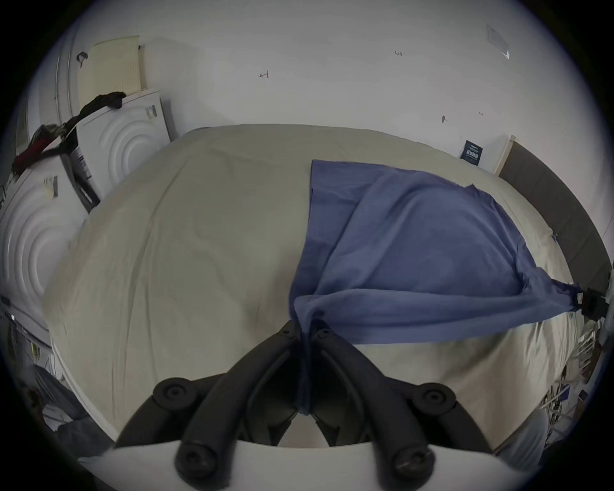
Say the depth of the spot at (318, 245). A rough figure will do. 22cm.
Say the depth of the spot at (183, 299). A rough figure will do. 18cm.
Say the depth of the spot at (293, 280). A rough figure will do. 20cm.
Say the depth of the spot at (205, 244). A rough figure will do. 23cm.
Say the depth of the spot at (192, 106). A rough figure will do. 70cm.
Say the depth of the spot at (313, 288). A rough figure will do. 19cm.
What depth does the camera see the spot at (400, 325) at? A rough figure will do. 15cm.
